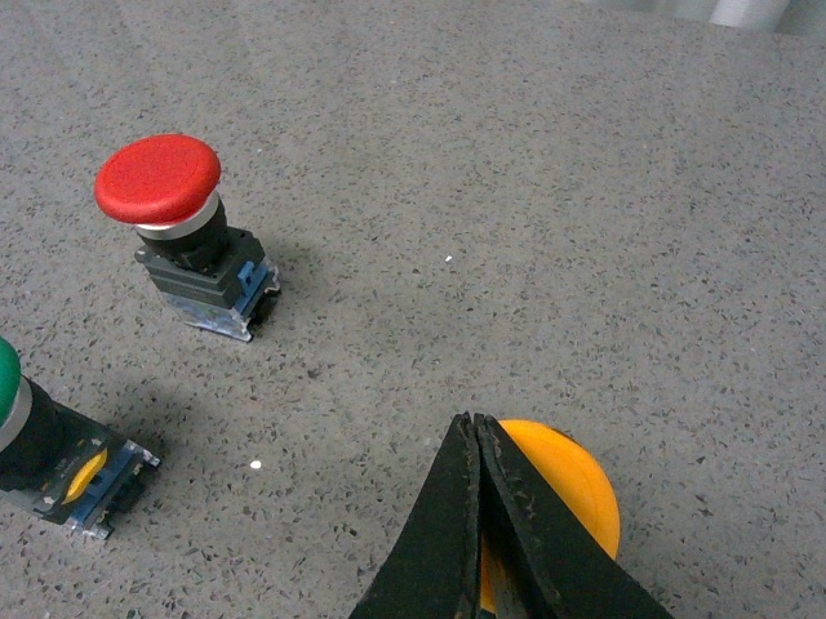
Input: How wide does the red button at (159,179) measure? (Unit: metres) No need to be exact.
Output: ~0.04 m
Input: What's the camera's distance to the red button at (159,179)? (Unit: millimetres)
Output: ~157 mm
